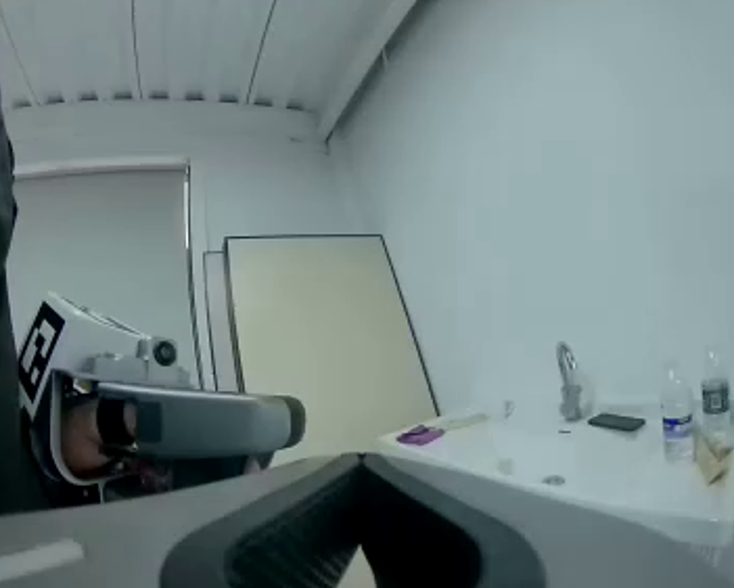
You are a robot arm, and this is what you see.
Weighing point <486, 118> against point <436, 243> for camera distance, the nearer is point <486, 118>.
Ranking point <295, 266> and the sink at <584, 463> by depth, the farther comes out as point <295, 266>.
Between point <461, 24> and point <208, 143>, the one closer to the camera is point <461, 24>.
